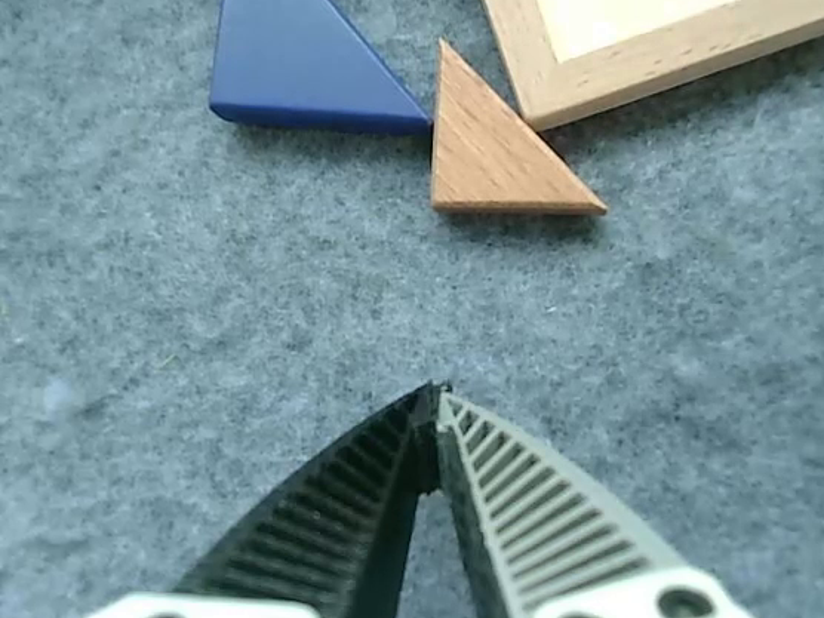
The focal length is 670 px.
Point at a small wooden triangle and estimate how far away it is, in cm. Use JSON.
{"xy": [492, 166], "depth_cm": 13.0}
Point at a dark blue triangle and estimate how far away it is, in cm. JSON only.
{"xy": [294, 65], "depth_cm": 13.7}
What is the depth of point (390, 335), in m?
0.139
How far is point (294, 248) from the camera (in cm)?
14.3
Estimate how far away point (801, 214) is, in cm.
13.0
